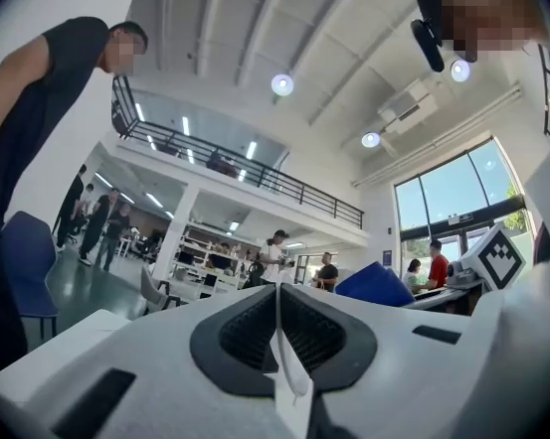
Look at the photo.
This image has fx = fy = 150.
Q1. What's the distance from my viewpoint to point 324,147? Report lengths in meters. Use a full sentence.
A1. The range from the camera to point 324,147 is 5.04 metres.

Q2. Which of point 206,125 and point 243,106 is the camera farther from? Use a full sentence.
A2. Of point 206,125 and point 243,106, the one farther from the camera is point 206,125.

Q3. What's the camera's distance to point 378,138? Report lengths in meters. Use a full sentence.
A3. The scene depth at point 378,138 is 3.43 metres.

Q4. Can you tell how far point 196,121 is from the camera? Report lengths in meters. Use a full sentence.
A4. Seen from the camera, point 196,121 lies at a depth of 4.89 metres.

Q5. Is point 324,102 nearer the camera than point 218,251 is? Write 1 for yes and 0 for no.
A5. 0

